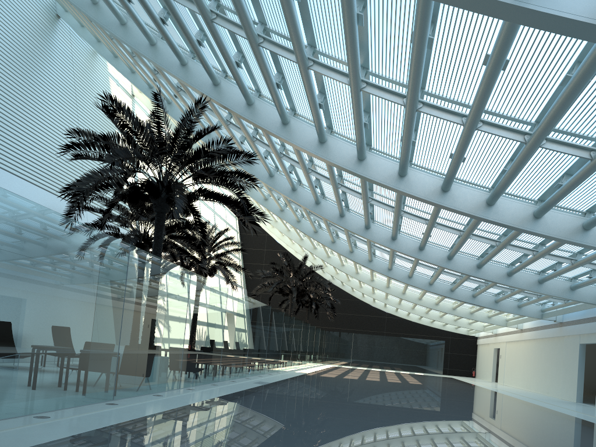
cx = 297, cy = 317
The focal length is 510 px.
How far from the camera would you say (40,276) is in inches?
253

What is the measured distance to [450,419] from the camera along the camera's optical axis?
10539 millimetres

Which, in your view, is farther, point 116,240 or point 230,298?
point 230,298

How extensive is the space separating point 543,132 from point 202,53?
275 inches

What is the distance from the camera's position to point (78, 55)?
20.7 m

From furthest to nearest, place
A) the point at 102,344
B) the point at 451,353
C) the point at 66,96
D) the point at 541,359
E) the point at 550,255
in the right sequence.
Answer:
the point at 451,353 → the point at 541,359 → the point at 66,96 → the point at 550,255 → the point at 102,344

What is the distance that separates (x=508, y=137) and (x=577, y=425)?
7.18 metres

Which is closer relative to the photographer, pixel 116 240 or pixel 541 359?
pixel 116 240

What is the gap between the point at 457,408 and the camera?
13.2 meters

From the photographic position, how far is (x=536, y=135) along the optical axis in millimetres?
7230

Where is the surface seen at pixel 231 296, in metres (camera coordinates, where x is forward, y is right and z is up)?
(14.57, -1.91, 0.61)

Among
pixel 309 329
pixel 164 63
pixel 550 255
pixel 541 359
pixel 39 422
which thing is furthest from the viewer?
pixel 309 329

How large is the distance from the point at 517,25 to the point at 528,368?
924 inches

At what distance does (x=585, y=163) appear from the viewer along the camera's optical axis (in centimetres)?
831

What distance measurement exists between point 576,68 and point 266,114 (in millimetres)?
6888

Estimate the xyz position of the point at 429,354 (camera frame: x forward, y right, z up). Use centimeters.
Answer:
(3920, 1018, -280)

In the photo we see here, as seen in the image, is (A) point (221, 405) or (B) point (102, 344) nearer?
(B) point (102, 344)

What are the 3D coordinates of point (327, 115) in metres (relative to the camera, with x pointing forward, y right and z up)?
(10.59, 0.63, 4.23)

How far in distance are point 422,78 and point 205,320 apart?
7478 millimetres

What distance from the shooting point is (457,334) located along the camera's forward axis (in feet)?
132

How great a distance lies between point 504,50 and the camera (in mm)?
5695

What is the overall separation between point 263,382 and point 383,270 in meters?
9.34

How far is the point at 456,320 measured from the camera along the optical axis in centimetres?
3392
